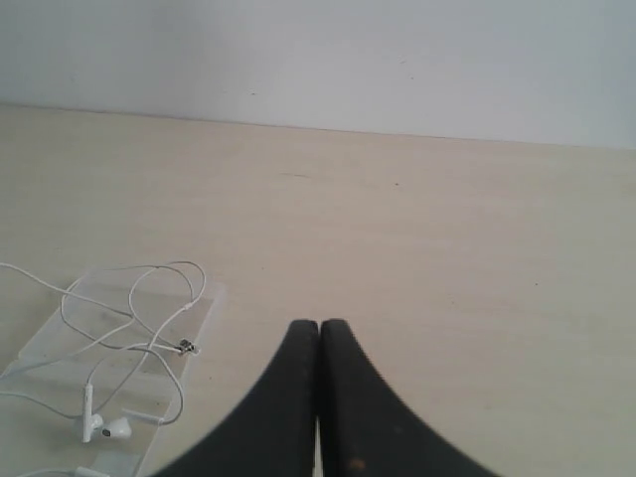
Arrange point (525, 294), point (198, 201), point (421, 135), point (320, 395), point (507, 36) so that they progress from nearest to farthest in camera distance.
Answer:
point (320, 395) < point (525, 294) < point (198, 201) < point (507, 36) < point (421, 135)

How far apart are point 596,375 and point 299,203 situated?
0.30m

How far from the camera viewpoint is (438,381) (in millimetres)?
338

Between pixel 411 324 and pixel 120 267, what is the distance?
247 millimetres

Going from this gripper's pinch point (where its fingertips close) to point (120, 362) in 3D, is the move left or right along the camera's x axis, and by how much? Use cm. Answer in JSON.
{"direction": "left", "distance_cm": 13.5}

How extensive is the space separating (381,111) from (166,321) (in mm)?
424

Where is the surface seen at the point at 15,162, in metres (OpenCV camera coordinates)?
(-0.344, -0.066, 0.565)

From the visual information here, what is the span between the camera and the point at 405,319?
385 mm

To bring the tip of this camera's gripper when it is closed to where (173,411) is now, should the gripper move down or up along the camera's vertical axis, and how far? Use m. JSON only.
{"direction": "down", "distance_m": 0.085}

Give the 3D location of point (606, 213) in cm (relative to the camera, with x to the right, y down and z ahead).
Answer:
(31.5, -0.8, 53.7)

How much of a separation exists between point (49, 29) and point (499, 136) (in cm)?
61.2

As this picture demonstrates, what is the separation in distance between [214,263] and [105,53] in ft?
1.28

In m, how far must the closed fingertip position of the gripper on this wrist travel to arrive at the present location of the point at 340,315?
0.27

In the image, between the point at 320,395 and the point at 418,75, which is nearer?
the point at 320,395

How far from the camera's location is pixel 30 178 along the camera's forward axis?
537 millimetres

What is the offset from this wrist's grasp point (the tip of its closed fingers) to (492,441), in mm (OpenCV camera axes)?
(106, 101, 182)

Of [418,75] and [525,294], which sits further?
[418,75]

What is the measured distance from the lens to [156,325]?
0.37 meters

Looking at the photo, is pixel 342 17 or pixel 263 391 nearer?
pixel 263 391

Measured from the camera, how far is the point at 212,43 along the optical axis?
63.2cm

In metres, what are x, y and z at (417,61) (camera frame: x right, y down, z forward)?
(0.128, -0.201, 0.622)

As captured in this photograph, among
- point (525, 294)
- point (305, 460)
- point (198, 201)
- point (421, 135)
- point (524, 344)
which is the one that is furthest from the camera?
point (421, 135)

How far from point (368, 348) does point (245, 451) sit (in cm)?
30.2

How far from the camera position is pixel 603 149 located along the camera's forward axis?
2.221 feet

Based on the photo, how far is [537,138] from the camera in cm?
67.1

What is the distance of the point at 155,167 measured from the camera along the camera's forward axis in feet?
1.88

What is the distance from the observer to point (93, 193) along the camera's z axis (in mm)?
518
